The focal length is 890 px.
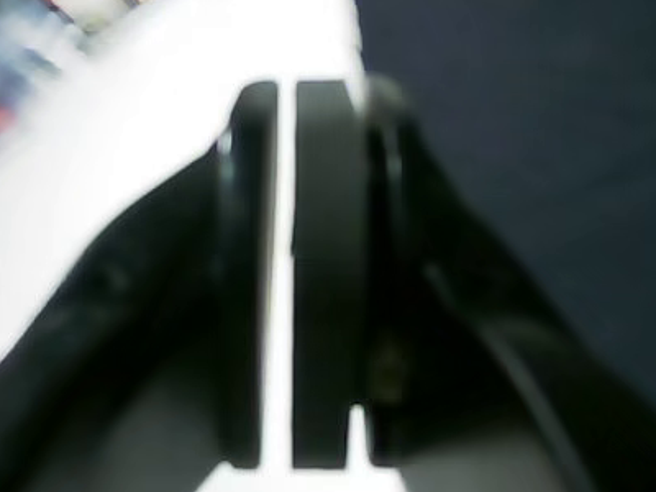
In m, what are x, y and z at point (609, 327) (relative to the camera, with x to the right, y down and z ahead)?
(0.089, 0.025, 0.284)

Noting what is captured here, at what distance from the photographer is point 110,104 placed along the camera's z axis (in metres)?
0.749

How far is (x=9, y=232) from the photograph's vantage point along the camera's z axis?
0.732 metres

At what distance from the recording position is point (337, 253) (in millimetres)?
91

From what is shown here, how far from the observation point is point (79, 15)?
946 mm

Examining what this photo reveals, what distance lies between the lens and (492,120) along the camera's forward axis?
1.266 ft

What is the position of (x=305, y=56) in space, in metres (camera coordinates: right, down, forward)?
(-0.014, -0.118, 0.551)

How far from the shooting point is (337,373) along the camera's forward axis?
94 millimetres

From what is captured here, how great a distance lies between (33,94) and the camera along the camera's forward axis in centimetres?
94.5

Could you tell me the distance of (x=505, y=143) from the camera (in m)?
0.372

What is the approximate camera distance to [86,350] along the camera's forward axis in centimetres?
7.2

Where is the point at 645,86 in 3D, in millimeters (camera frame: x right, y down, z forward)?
(120, -61, 337)
